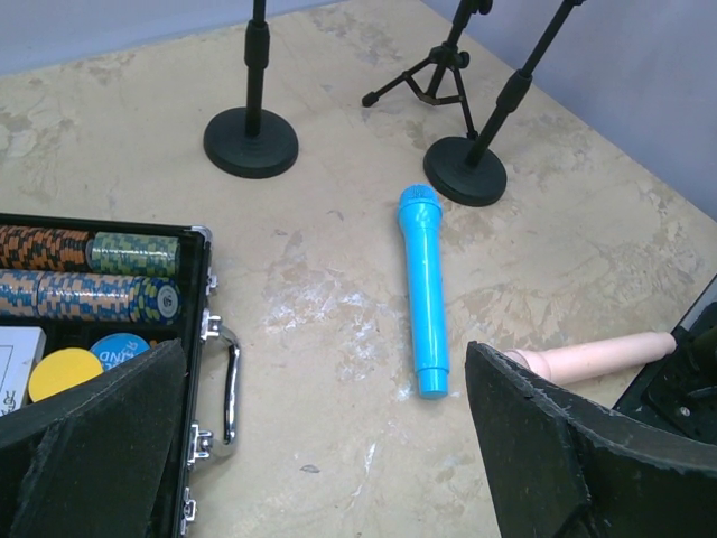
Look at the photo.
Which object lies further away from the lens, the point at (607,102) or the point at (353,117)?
The point at (607,102) is the farther one.
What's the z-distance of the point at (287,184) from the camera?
I'd estimate 54.8 cm.
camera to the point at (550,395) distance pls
Depth: 9.9 cm.
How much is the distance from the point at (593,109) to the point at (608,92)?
Around 3.5 cm, point to point.
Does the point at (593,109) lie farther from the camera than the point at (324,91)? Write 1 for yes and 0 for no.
1
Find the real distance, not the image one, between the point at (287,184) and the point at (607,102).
I get 53.9 cm.
